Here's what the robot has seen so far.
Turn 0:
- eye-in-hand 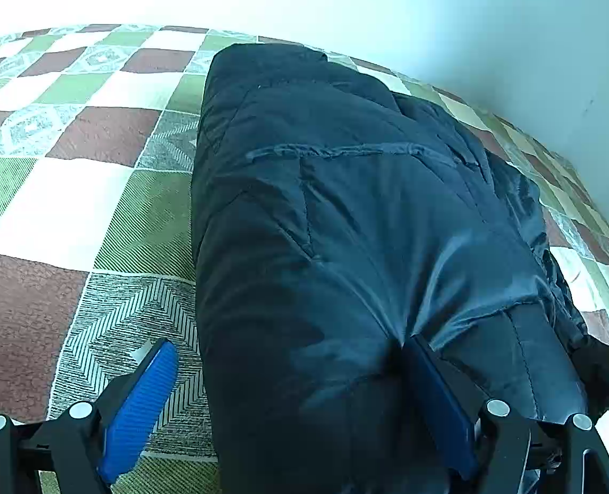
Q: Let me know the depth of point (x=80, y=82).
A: The camera is 32.6 cm from point (x=80, y=82).
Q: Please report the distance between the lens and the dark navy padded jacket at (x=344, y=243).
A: Around 12.0 cm.
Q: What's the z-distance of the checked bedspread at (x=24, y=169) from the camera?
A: About 21.1 cm from the camera.
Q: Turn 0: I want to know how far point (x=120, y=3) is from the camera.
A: The camera is 50.0 cm from point (x=120, y=3).
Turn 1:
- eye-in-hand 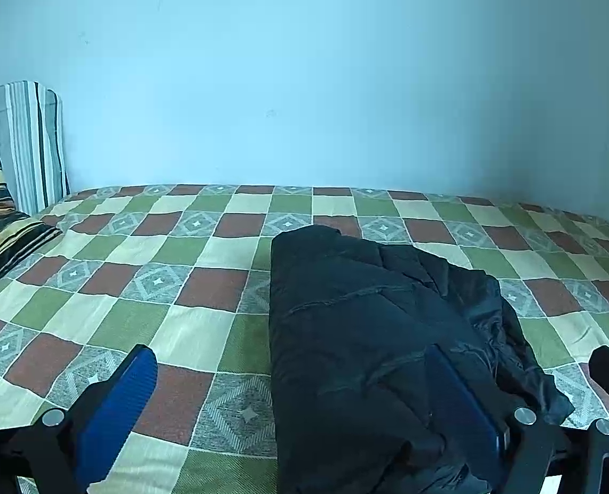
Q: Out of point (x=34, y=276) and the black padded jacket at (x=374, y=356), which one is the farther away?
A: Point (x=34, y=276) is farther.
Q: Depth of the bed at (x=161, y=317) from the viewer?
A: Around 42.7 cm.
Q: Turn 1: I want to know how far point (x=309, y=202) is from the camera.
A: I'd say 78.5 cm.
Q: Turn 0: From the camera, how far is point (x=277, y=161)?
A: It's roughly 13.9 cm from the lens.
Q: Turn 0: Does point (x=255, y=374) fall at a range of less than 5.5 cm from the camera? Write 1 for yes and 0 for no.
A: 0
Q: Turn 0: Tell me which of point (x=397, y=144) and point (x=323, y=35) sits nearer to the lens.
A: Point (x=397, y=144) is nearer the lens.
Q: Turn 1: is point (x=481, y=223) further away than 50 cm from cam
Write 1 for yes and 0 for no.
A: 1
